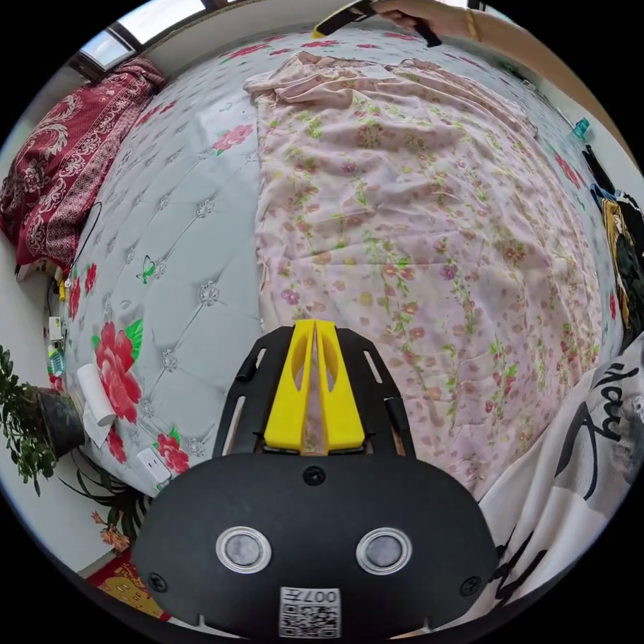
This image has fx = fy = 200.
Quick one: the point at [488, 319] or the point at [166, 317], which is farther out from the camera?
The point at [166, 317]
Distance between the point at [485, 243] and the point at [166, 317] please
About 471 mm
how far apart the point at [361, 231] and the point at [488, 319]
About 195 mm
Check whether the distance from the camera to the point at [485, 243] exceeds 100 mm.
Yes
How far back from the lens is the point at [210, 365]?
About 236 mm
distance the point at [278, 293] and the point at [210, 365]
About 133 mm
is the camera less than 100 mm away from the point at [361, 231]
No
